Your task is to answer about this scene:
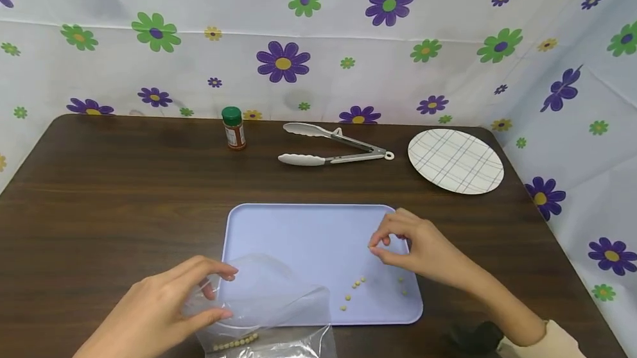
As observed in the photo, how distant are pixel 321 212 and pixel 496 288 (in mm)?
270

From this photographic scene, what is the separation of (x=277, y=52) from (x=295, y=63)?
4.1cm

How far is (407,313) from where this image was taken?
0.44 meters

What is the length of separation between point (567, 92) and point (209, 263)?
0.67 metres

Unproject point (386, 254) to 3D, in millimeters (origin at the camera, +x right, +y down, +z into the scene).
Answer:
(80, 99, 355)

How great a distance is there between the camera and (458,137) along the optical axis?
28.07 inches

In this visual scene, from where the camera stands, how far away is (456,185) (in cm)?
62.0

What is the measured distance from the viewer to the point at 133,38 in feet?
1.67

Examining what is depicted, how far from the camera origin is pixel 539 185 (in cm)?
63.1

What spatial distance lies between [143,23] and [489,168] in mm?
713

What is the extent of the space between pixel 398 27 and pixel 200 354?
0.63 m

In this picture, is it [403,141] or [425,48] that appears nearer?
[425,48]

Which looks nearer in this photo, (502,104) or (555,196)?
(555,196)

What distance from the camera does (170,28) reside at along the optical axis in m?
0.48

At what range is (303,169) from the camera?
1.998ft

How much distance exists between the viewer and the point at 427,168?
0.64m

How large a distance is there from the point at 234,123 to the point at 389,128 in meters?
0.36

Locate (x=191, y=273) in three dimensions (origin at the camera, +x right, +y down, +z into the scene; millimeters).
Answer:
(-117, 97, 267)

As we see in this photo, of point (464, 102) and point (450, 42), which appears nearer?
point (450, 42)

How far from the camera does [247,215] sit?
0.50 metres

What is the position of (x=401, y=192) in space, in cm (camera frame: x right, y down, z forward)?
(16.3, 3.0, 59.7)

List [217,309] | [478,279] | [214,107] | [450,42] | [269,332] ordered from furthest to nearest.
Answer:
[214,107] → [450,42] → [269,332] → [478,279] → [217,309]

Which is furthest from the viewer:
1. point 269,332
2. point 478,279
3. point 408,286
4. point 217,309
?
point 408,286
